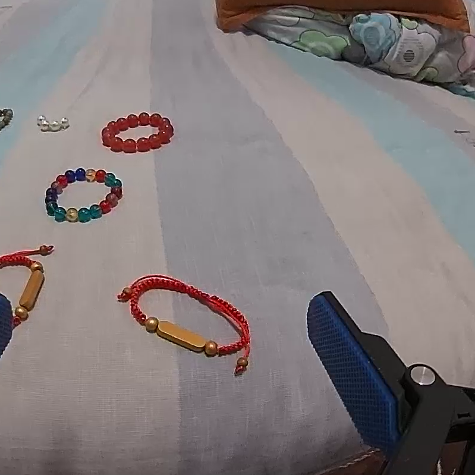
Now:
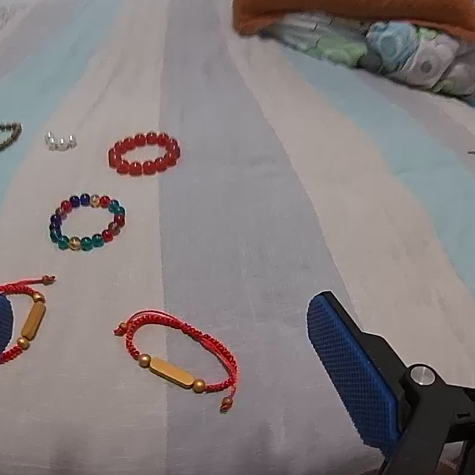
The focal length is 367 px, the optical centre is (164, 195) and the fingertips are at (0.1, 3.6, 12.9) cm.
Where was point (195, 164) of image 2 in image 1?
[190, 142]
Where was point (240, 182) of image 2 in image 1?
[235, 158]
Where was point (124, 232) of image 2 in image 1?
[122, 203]
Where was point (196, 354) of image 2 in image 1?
[205, 318]
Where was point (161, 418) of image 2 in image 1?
[173, 385]
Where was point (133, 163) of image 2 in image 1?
[127, 140]
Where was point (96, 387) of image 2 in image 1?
[100, 356]
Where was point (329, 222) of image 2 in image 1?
[326, 194]
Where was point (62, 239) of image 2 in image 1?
[58, 211]
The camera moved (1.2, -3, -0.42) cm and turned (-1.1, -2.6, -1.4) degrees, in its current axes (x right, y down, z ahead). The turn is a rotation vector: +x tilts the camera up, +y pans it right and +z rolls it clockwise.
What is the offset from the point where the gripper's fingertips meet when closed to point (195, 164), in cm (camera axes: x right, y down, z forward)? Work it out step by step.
Match in image 1: (190, 142)
Lens distortion: small
Without the rotation = (190, 142) rotated by (1.1, 2.6, 1.4) degrees = (208, 135)
Shift in y = 135 - 164 = -29 px
Pixels from centre = 135 - 195 = -60 px
Depth = (focal length * move down - pixels from centre * move ahead) / shift = (367 * (-3) - (-60) * (-0.42)) / (-29) = (-1101 - 25.2) / (-29) = -1126.2 / (-29) = 38.8 cm
Right of the camera = (x - centre x) * depth / focal length = (195 - 164) * 38.8 / 367 = 3.3 cm
Down from the camera = (y - centre y) * depth / focal length = (164 - 195) * 38.8 / 367 = -3.3 cm
Offset = (right, down, depth) - fingertips = (3.3, -3.3, 38.8) - (0.1, 3.6, 12.9) = (3.2, -6.9, 25.9) cm
If I closed now, would that point be between the fingertips? no
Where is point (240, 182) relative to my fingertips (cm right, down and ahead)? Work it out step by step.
Match in image 1: (235, 158)
Lens distortion: small
Without the rotation = (235, 158) rotated by (1.1, 2.6, 1.4) degrees = (254, 152)
Shift in y = 152 - 182 = -30 px
Pixels from centre = 152 - 195 = -43 px
Depth = (focal length * move down - pixels from centre * move ahead) / shift = (367 * (-3) - (-43) * (-0.42)) / (-30) = (-1101 - 18.06) / (-30) = -1119.06 / (-30) = 37.3 cm
Right of the camera = (x - centre x) * depth / focal length = (240 - 164) * 37.3 / 367 = 7.7 cm
Down from the camera = (y - centre y) * depth / focal length = (182 - 195) * 37.3 / 367 = -1.3 cm
Offset = (right, down, depth) - fingertips = (7.7, -1.3, 37.3) - (0.1, 3.6, 12.9) = (7.6, -4.9, 24.4) cm
If I closed now, would that point be between the fingertips? no
